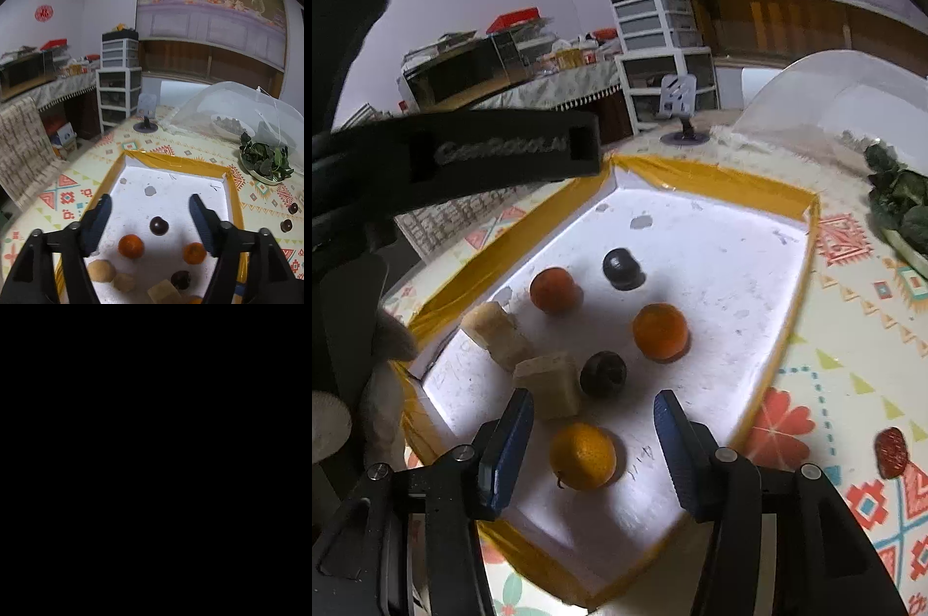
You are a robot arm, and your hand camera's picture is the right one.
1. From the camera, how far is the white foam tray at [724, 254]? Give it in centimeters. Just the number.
22.4
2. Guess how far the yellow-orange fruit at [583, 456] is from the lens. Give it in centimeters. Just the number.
12.7
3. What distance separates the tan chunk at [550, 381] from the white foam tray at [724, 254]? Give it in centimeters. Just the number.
17.0
